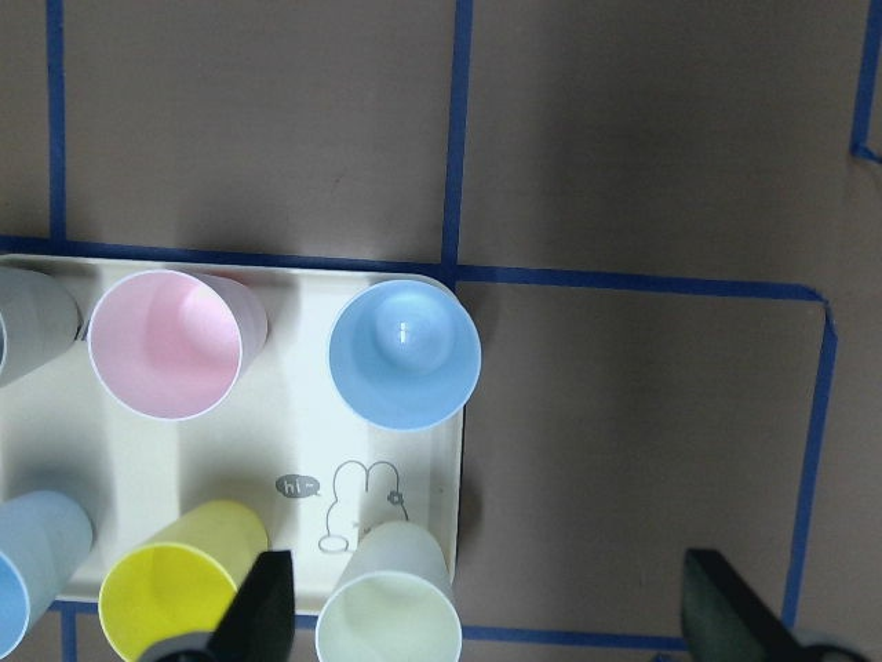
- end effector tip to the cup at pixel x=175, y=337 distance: 0.29 m
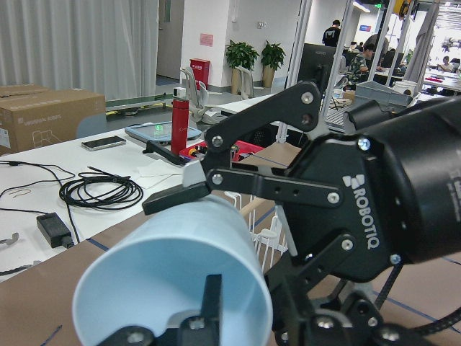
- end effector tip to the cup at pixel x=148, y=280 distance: 0.07 m
